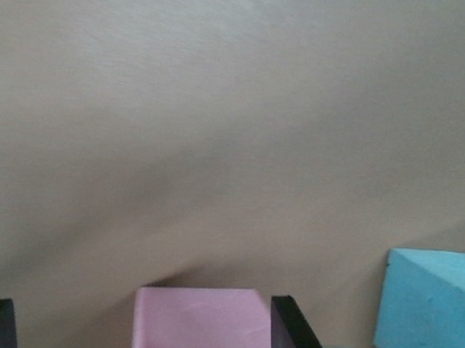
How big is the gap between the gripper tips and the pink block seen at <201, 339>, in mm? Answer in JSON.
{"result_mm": 38}
